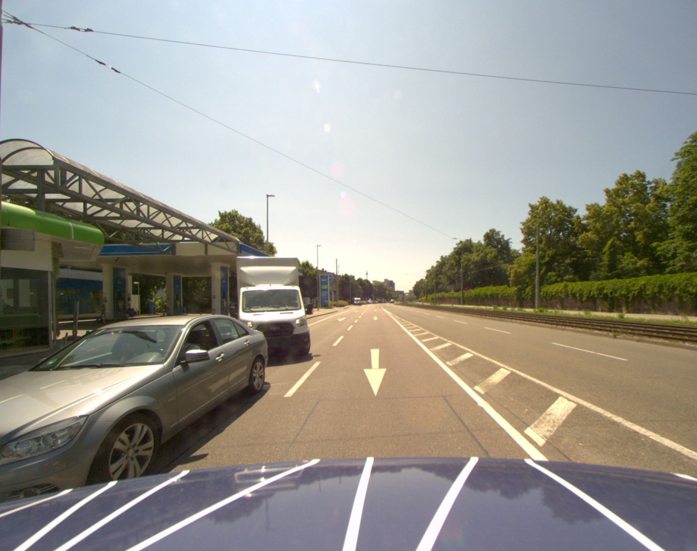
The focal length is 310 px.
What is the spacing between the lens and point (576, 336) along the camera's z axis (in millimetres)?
12378

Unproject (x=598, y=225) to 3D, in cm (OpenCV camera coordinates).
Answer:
(2916, -574, 3438)

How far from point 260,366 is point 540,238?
150 feet

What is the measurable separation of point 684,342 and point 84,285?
137 ft

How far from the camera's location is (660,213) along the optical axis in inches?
1163

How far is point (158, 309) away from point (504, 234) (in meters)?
71.0

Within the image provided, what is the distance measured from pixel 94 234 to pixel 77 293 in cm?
2626

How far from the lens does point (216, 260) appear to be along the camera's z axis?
946 inches

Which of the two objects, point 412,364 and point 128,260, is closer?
point 412,364

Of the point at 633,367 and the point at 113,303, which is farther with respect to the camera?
the point at 113,303

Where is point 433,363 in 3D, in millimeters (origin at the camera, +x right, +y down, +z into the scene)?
(2230, 2274, 7600)

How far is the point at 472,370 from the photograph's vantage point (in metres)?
6.71

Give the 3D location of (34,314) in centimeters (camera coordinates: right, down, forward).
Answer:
(-1292, 171, 1373)

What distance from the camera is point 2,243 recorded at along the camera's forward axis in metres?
7.81

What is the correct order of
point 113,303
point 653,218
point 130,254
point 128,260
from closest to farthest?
1. point 130,254
2. point 128,260
3. point 113,303
4. point 653,218

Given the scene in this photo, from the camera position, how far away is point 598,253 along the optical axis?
114 ft

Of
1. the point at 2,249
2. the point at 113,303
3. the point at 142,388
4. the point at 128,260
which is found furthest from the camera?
the point at 113,303

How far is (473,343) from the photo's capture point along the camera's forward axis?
10789 millimetres

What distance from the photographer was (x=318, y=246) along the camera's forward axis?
49.1m

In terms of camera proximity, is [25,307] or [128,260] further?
[128,260]

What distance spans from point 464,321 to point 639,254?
28.1m

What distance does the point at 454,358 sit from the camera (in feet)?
26.9

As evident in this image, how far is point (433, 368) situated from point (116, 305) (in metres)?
29.2
